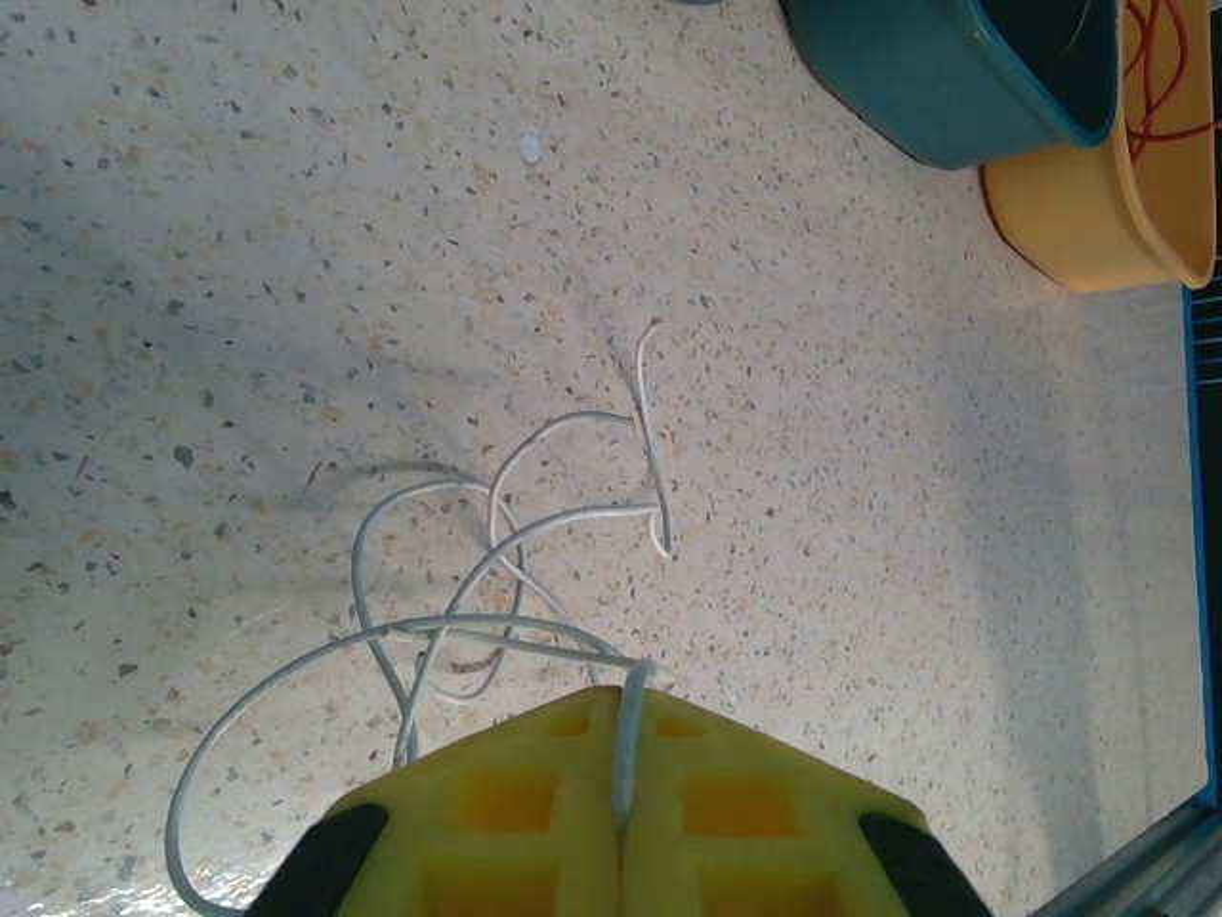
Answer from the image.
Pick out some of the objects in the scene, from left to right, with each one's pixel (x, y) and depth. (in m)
1. teal plastic bin: [948, 83]; 0.262 m
2. yellow plastic bin: [1091, 220]; 0.345 m

